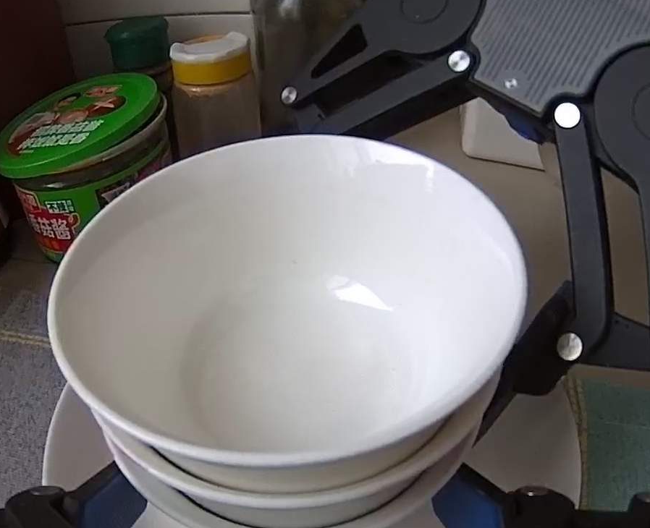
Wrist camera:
Query: How far off is the spot at column 604, row 155 from whoever took this picture?
Options: 13.1 cm | 41.5 cm | 23.3 cm | 7.3 cm
Result: 13.1 cm
Query: How far off is the spot at column 119, row 37 from whoever took this picture?
Options: 29.9 cm | 46.8 cm
Result: 29.9 cm
Query: How far off is the spot at column 437, row 375 from whoever took this picture?
Options: 57.9 cm | 27.5 cm | 13.1 cm
Result: 13.1 cm
